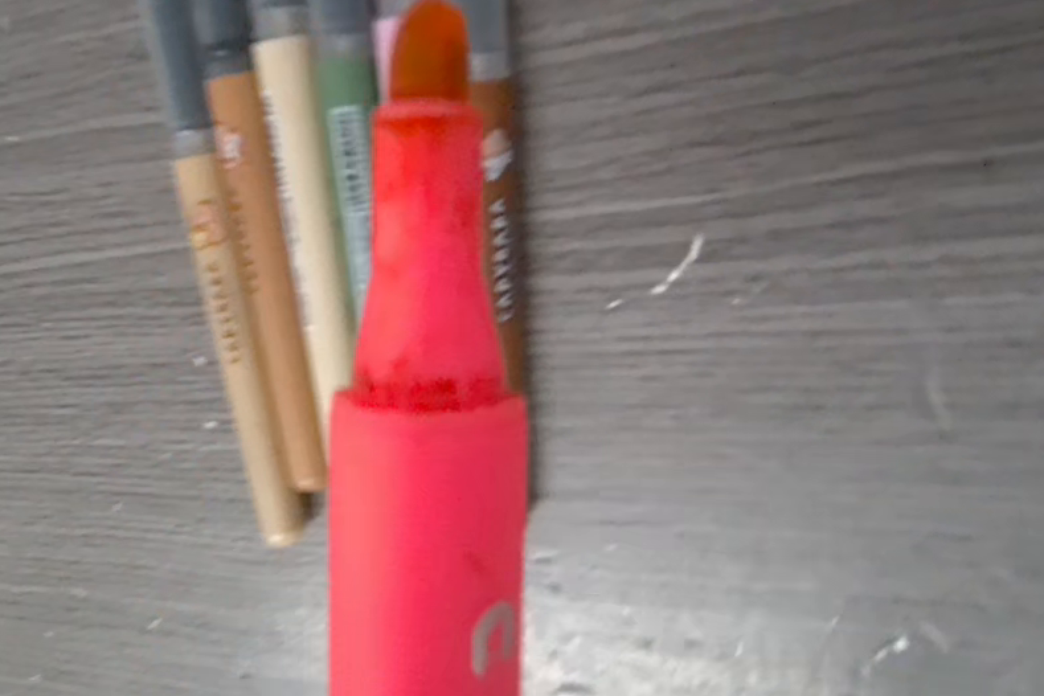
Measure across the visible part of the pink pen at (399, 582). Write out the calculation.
Actual span ≈ 1.4 cm
Edge pixels: (331, 582), (521, 582)
Span in pixels = 521 - 331 = 190 px
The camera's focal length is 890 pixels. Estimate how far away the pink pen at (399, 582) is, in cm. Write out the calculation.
Depth = focal length × actual span / span in pixels = 890 × 1.4 / 190 = 6.6 cm
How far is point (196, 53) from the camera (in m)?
0.171
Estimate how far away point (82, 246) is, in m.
0.207
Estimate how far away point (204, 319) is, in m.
0.198
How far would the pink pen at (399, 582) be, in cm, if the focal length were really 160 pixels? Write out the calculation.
Depth = focal length × actual span / span in pixels = 160 × 1.4 / 190 = 1.2 cm
